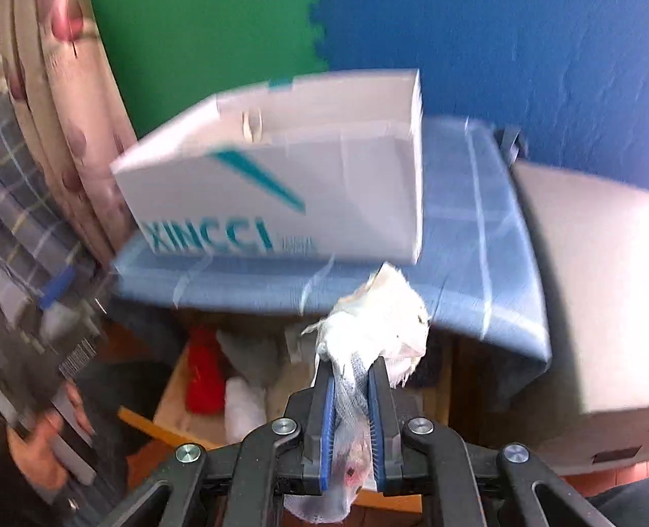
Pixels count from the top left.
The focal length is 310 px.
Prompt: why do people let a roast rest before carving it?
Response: resting lets the juices settle back into the meat so less runs out when you cut it.

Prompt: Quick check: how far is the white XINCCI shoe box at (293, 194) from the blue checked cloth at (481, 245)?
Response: Somewhere around 6.3 inches.

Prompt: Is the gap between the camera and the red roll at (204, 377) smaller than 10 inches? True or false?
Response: false

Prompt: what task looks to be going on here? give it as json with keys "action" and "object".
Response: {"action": "holding something in the gripper, maybe to move it into or out of the drawer", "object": "crumpled whitish plastic or cloth bundle"}

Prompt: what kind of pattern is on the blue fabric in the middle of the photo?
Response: it has thin white lines running across it, like a wide check.

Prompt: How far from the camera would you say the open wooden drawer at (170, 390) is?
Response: 15.2 inches, roughly.

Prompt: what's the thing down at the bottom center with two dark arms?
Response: it's a black gripper with two jaws.

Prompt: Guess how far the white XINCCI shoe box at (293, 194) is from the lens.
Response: It's 8.8 inches away.

